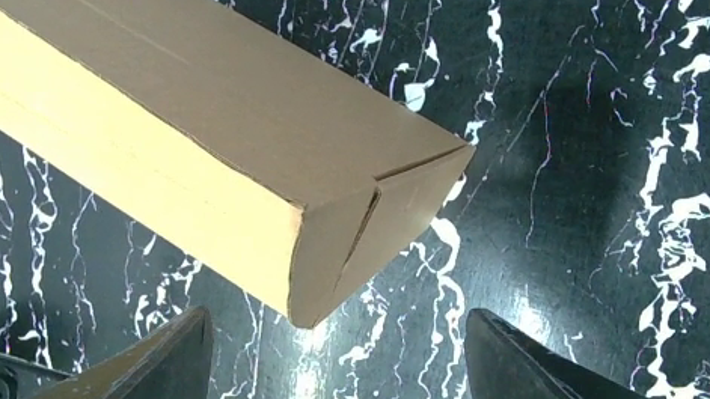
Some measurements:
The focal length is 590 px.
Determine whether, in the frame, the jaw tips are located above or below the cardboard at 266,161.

below

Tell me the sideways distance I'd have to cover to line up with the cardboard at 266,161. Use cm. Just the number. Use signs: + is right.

-2.3

